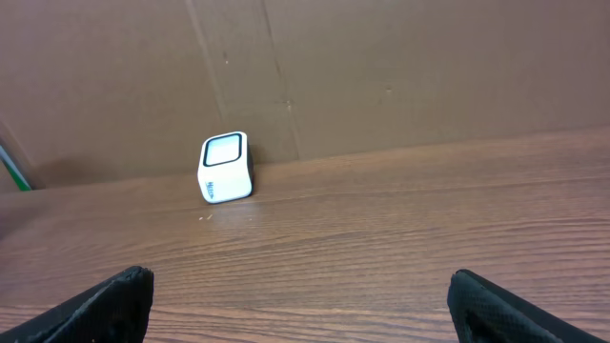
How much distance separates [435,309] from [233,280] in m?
0.22

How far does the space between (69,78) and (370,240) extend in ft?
2.45

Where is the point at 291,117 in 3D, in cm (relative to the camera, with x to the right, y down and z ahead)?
(-2.2, -10.6, 62.3)

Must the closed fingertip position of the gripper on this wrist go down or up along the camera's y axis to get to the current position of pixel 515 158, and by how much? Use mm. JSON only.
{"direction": "up", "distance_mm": 53}

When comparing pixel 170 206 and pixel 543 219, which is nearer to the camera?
pixel 543 219

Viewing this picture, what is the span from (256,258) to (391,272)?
6.61 inches

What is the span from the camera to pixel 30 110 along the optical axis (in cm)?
76.2

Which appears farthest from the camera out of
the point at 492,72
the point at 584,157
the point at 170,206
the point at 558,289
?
the point at 170,206

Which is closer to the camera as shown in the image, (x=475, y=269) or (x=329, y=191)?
(x=475, y=269)

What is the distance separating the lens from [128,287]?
83 millimetres

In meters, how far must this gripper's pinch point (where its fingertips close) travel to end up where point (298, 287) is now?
0.26

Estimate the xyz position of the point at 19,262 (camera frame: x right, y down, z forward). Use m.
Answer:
(-0.471, 0.154, 0.510)

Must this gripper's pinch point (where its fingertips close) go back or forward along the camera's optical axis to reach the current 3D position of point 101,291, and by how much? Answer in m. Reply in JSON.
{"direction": "back", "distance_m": 0.021}

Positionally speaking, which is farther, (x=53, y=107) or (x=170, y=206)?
(x=53, y=107)

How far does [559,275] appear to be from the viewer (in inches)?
11.18

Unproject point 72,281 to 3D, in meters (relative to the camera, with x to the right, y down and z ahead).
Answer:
(-0.325, 0.158, 0.433)

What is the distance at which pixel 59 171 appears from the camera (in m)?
0.84

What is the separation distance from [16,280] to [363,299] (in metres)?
0.52

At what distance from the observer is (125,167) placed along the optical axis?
783 millimetres

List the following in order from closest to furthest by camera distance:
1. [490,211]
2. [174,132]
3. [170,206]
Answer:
[490,211] → [170,206] → [174,132]

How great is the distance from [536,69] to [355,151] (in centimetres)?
32.5

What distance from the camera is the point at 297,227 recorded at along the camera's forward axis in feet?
1.44

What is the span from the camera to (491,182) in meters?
0.44

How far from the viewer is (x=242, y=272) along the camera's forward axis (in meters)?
0.38

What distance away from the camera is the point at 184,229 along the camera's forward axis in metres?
0.50

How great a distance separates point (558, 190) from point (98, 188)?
90.9 cm

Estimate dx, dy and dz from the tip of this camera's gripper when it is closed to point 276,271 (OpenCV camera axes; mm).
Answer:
(-30, 85, 273)
